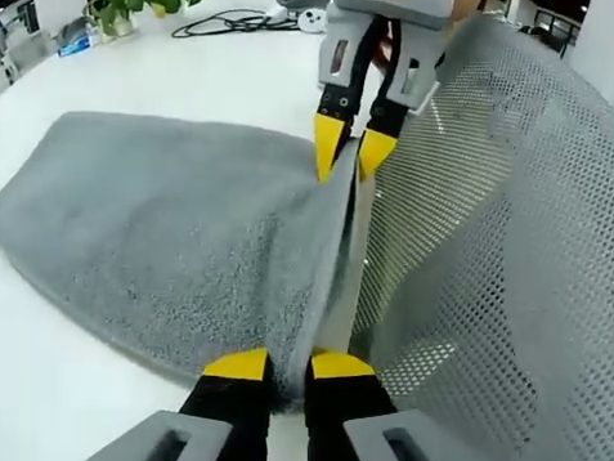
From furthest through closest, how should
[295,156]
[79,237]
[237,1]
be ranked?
[237,1] > [295,156] > [79,237]

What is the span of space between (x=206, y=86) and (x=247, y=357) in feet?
1.037

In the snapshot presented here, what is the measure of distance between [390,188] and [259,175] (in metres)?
0.102

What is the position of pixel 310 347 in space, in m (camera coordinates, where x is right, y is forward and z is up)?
(0.002, 0.106, -0.048)

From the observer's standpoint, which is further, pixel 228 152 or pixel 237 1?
pixel 237 1

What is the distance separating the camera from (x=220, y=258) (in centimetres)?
15.0

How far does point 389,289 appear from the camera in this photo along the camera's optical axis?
16.1 cm

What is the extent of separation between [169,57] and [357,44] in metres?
0.389

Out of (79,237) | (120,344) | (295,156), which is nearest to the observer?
(120,344)

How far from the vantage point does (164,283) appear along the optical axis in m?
0.138

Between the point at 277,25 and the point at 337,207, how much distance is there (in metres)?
0.548

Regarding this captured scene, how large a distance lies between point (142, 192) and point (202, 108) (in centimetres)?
13.1

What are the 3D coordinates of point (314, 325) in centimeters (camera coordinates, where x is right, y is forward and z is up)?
(0.3, 11.4, -4.1)

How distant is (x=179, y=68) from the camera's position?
0.329m

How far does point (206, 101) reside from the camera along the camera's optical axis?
0.880 feet

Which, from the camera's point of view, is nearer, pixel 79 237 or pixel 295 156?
pixel 79 237

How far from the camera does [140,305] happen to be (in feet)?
0.420

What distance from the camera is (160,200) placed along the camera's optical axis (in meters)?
0.176

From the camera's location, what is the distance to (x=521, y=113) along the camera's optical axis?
12.7 cm

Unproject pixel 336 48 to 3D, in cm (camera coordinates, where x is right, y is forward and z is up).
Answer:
(2.2, 16.2, 12.9)

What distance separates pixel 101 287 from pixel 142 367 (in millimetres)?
56

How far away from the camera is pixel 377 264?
0.173m

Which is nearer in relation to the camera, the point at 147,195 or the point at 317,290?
the point at 317,290
